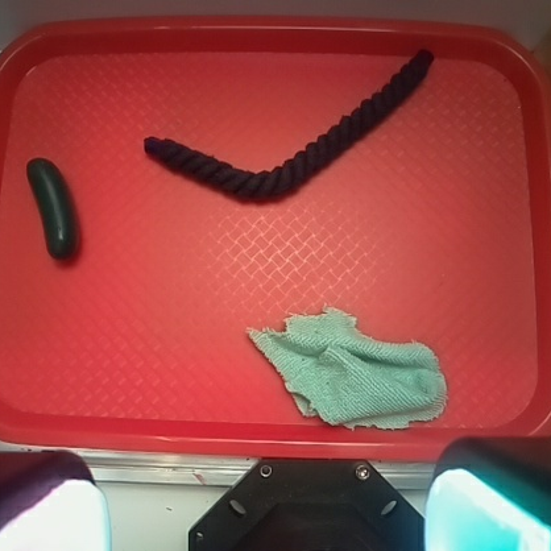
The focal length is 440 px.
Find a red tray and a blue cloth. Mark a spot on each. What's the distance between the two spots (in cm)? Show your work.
Red tray: at (270, 40), depth ≈ 29.0 cm
Blue cloth: at (348, 371), depth ≈ 25.9 cm
Gap across the image ≈ 22.7 cm
Depth gap = 29.0 - 25.9 = 3.1 cm
Straight-line distance = √(gap across the image² + depth gap²) = √(22.7² + 3.1²) = 22.9 cm
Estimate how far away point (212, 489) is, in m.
0.271
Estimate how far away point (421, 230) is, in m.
0.280
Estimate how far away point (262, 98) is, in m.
0.292
